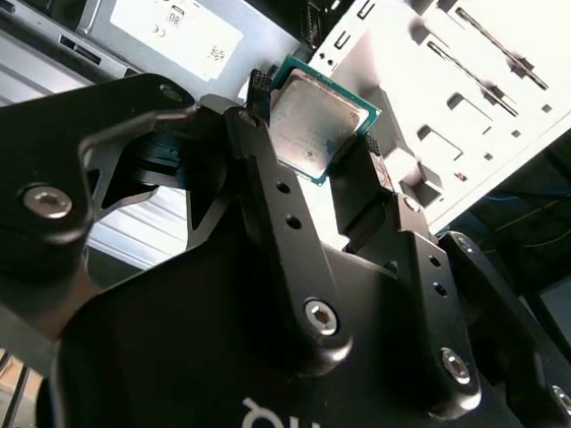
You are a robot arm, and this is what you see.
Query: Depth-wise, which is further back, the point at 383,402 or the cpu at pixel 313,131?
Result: the cpu at pixel 313,131
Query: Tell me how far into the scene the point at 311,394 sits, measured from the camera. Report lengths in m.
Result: 0.066 m
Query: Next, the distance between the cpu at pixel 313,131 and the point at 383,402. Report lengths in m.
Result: 0.097 m
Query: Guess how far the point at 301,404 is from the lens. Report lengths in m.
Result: 0.065 m
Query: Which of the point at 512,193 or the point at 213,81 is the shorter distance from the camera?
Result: the point at 213,81
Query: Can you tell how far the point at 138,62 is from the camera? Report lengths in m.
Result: 0.280 m
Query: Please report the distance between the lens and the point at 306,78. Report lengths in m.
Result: 0.134 m
